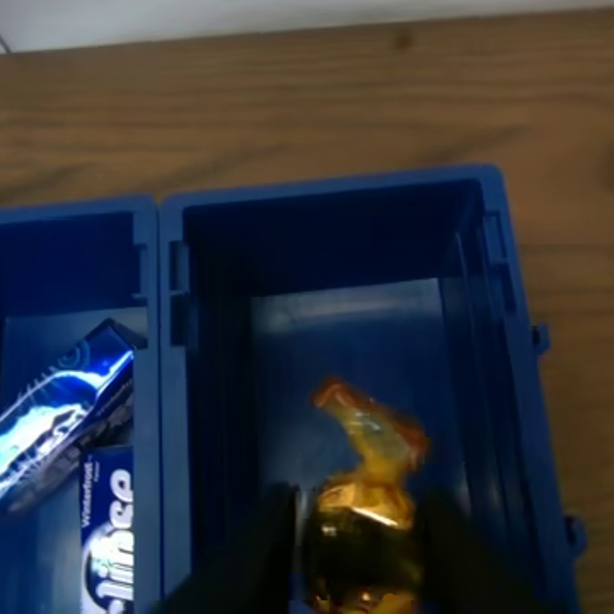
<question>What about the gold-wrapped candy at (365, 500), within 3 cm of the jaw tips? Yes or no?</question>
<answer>yes</answer>
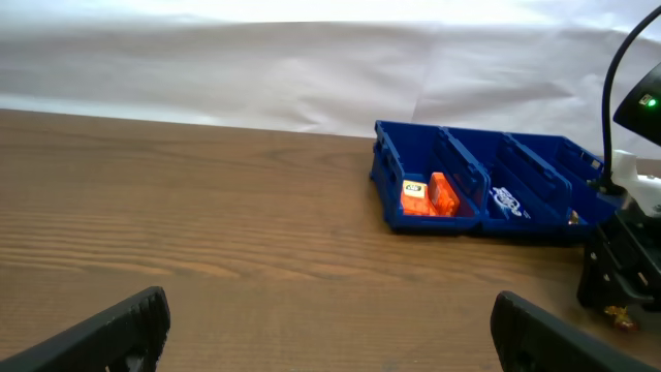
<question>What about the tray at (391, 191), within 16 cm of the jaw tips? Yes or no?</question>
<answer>no</answer>
